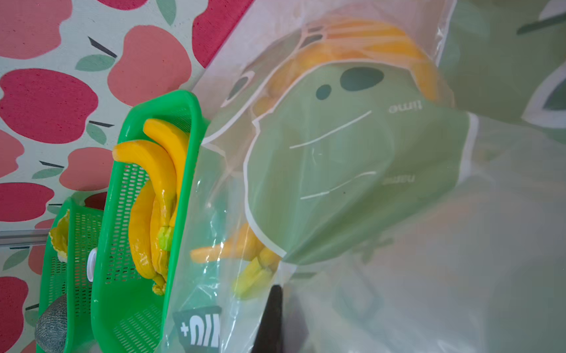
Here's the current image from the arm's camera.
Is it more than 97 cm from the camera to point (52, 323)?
no

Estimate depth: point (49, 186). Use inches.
roughly 22 in

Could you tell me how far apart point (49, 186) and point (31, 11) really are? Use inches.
roughly 17 in

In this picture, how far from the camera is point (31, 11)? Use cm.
roughly 32 cm

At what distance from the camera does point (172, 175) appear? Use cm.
roughly 31 cm

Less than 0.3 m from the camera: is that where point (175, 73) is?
no

